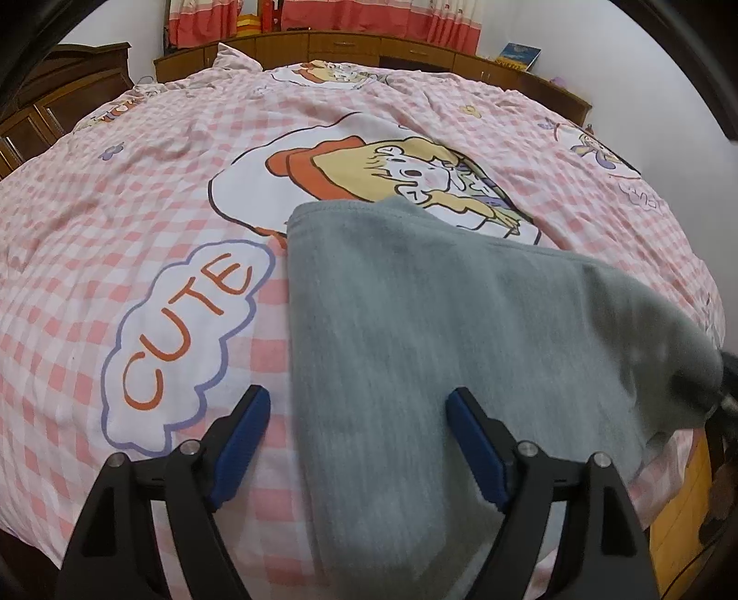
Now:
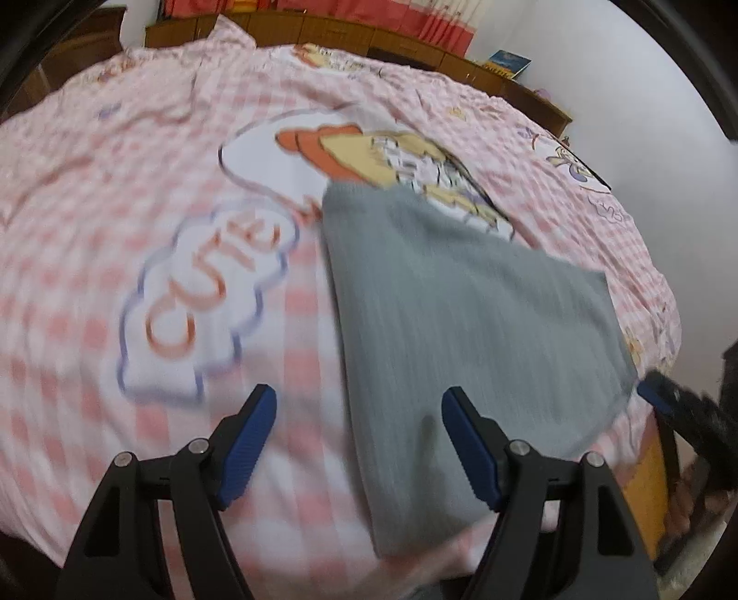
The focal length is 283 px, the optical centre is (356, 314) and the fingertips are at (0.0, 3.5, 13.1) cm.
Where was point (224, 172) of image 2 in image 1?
[212, 207]
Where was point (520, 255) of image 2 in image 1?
[531, 258]
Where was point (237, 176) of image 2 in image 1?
[222, 210]
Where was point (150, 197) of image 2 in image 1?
[140, 242]
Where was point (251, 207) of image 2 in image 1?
[228, 245]
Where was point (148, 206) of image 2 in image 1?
[137, 252]
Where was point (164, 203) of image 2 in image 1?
[149, 249]
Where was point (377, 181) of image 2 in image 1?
[371, 195]
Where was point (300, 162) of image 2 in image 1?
[288, 186]
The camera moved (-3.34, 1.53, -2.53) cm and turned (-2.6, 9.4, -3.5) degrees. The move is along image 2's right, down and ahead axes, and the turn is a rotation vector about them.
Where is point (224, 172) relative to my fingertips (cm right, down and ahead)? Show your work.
Match in image 1: (212, 207)
Lens distortion: significant, but it mostly cancels in the depth
Without the rotation = (212, 207) rotated by (2.6, -9.4, 3.5) degrees = (152, 168)
Disparity in x = 152 − 224 = -72 px
Pixels from centre = 152 − 356 = -204 px
Depth = (focal length × move right − pixels from centre × move ahead) / disparity = (283 × (-3.34) − (-204) × (-2.53)) / (-72) = (-945.22 − 516.12) / (-72) = -1461.34 / (-72) = 20.3 cm
Right of the camera ≈ -11.4 cm
Down from the camera ≈ -12.2 cm
Offset = (right, down, depth) − fingertips = (-11.4, -12.2, 20.3) − (0.0, 3.5, 13.1) = (-11.4, -15.7, 7.2) cm
Between the fingers? no
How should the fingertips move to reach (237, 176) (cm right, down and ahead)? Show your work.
Match in image 1: (222, 210)
Lens distortion: significant, but it mostly cancels in the depth
Without the rotation = (222, 210) rotated by (2.6, -9.4, 3.5) degrees = (164, 173)
Disparity in x = 164 − 237 = -73 px
Pixels from centre = 164 − 356 = -192 px
Depth = (focal length × move right − pixels from centre × move ahead) / disparity = (283 × (-3.34) − (-192) × (-2.53)) / (-73) = (-945.22 − 485.76) / (-73) = -1430.98 / (-73) = 19.6 cm
Right of the camera ≈ -9.7 cm
Down from the camera ≈ -11.2 cm
Offset = (right, down, depth) − fingertips = (-9.7, -11.2, 19.6) − (0.0, 3.5, 13.1) = (-9.7, -14.7, 6.5) cm
Between the fingers? no
